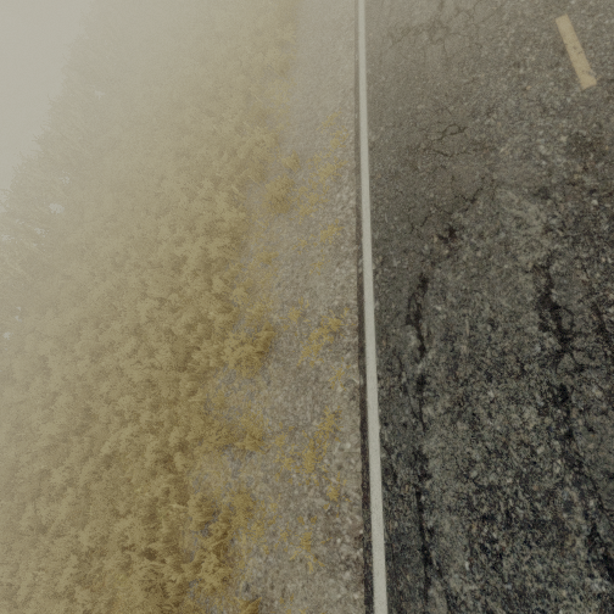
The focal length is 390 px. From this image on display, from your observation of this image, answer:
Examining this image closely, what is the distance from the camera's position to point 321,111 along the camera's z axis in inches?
369

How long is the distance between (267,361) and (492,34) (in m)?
7.35

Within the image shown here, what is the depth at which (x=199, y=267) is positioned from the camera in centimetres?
960

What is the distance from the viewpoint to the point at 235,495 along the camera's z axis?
246 inches

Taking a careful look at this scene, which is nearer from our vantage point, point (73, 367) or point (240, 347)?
point (240, 347)

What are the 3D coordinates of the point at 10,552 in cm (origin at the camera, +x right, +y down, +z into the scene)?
(-680, 560, 907)

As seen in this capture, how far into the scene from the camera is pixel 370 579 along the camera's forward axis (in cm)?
498

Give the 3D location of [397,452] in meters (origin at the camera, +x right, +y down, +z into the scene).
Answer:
(1.21, 1.93, 5.31)

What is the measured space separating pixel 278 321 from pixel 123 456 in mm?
4755

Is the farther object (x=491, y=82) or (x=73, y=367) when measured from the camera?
(x=73, y=367)

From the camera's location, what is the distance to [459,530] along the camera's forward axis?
15.1 feet

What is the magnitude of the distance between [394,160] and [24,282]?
527 inches

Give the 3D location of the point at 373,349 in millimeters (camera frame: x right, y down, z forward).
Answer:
(1024, 639, 6089)

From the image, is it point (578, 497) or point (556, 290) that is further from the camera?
point (556, 290)

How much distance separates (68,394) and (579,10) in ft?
43.3

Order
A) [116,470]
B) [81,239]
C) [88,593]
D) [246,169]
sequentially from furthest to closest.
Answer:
[81,239] > [246,169] > [116,470] > [88,593]

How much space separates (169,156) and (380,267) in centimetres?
933

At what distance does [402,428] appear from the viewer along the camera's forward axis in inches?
212

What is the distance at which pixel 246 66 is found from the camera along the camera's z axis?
40.9 ft

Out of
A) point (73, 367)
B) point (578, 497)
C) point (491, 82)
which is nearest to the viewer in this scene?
point (578, 497)

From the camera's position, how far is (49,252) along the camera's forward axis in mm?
13910

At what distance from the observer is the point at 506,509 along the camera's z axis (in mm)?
4432
